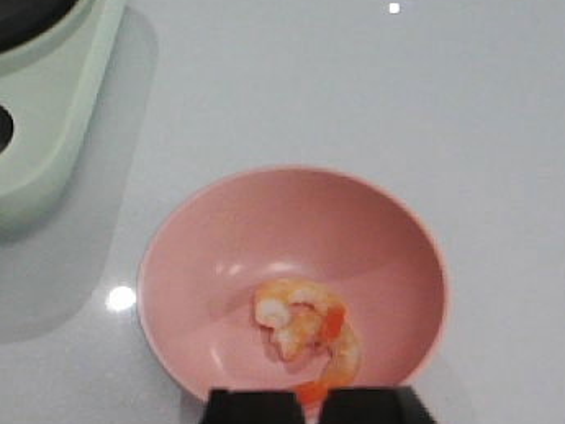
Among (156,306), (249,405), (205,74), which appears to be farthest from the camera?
(205,74)

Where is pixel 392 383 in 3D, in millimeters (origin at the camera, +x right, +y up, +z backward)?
(46, -72, -336)

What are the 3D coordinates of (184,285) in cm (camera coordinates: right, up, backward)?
(-4.6, -3.4, -37.4)

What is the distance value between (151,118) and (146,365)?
16.7 centimetres

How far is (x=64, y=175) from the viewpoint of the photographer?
0.409 metres

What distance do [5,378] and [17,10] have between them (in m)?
0.205

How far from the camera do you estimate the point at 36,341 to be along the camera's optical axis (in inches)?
15.57

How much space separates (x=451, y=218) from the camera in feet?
1.460

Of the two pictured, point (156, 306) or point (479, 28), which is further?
point (479, 28)

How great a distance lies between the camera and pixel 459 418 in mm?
371

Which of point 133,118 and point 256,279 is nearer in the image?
point 256,279

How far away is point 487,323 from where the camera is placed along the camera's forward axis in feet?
1.322

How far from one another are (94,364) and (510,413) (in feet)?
0.650

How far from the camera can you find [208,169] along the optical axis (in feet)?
1.528

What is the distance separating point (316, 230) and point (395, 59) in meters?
0.179

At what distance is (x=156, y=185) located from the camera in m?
0.457

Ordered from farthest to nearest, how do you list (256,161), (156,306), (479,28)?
(479,28)
(256,161)
(156,306)

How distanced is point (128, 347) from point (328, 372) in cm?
10.0

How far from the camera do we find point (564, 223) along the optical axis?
44.5cm

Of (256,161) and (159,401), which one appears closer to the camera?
(159,401)

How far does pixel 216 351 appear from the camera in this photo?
376 millimetres

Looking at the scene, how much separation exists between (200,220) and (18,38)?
150 millimetres

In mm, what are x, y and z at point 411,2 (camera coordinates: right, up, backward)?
(90, 146, -566)
